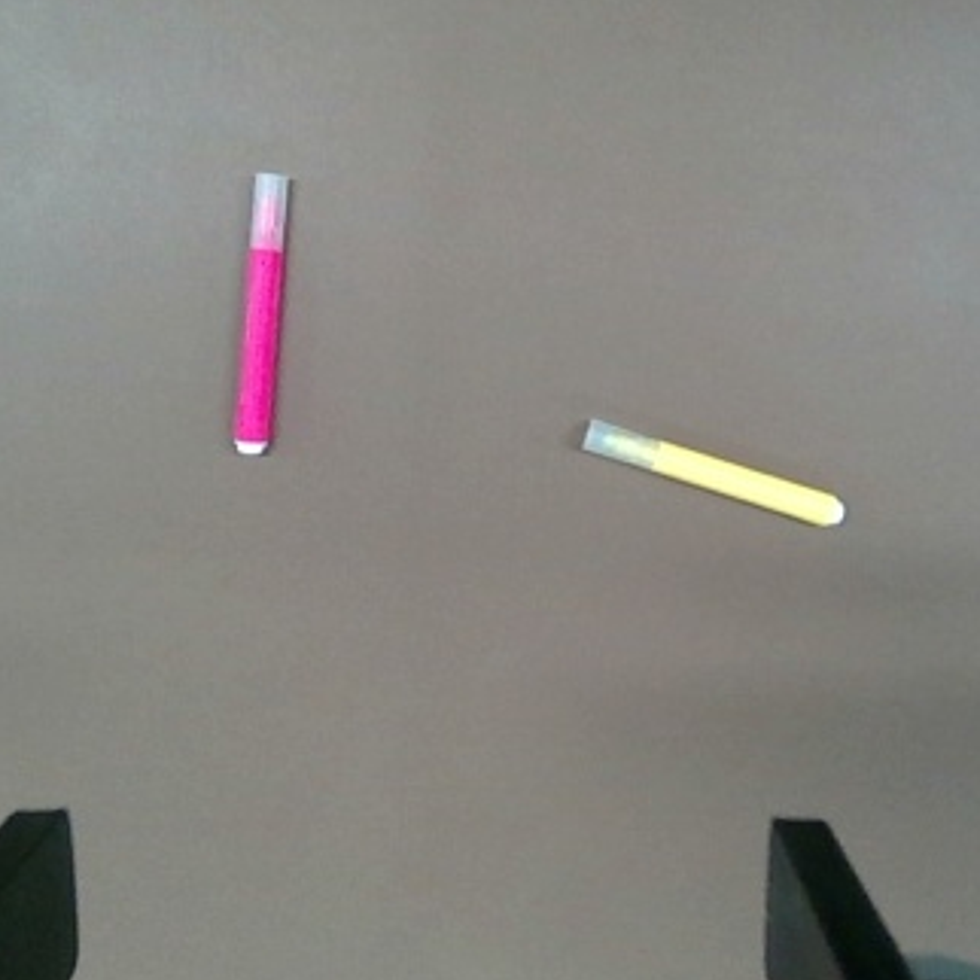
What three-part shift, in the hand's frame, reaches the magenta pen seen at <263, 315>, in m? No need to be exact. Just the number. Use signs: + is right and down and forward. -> (-0.10, -0.06, 0.41)
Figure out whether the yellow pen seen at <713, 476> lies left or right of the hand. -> right
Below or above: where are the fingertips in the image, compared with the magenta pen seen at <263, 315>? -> below
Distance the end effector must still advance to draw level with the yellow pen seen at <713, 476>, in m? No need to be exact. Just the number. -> 0.41
